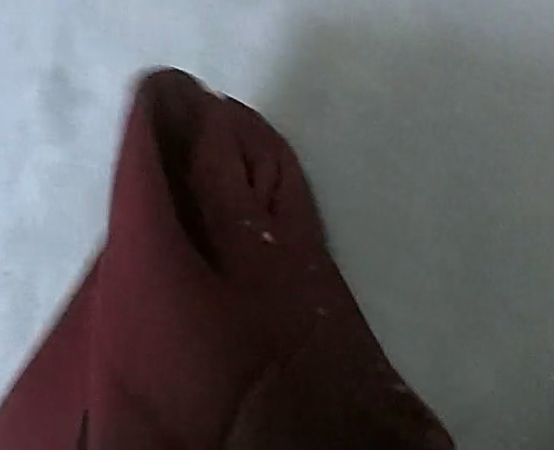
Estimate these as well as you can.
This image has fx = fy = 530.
From the viewpoint, the surface at (464,110) is farther than the surface at (144,331) by approximately 2.1 cm.
From the viewpoint, the surface at (42,64) is farther than the surface at (522,182) by approximately 23.9 cm.
From the viewpoint, the surface at (283,69) is farther than the surface at (353,435) by approximately 7.3 cm.
A straight line from the surface at (144,331) to the surface at (42,64) would be 31.8 cm long.
